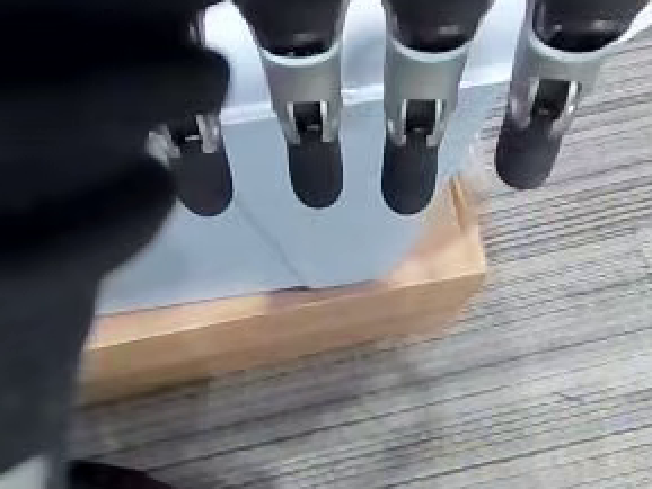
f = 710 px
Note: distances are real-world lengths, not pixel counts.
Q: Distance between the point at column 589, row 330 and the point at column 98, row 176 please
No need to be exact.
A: Roughly 59 cm in a straight line.
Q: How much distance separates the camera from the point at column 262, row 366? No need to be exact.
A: Maybe 59 cm.
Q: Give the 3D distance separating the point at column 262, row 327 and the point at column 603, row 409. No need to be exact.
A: They're about 29 cm apart.
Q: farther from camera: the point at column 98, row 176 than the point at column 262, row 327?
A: No.
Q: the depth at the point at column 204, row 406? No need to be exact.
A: I'd estimate 59 cm.
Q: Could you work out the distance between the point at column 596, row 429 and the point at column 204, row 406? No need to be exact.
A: Around 32 cm, point to point.
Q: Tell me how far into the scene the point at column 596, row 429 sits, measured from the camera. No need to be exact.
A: It's about 58 cm away.
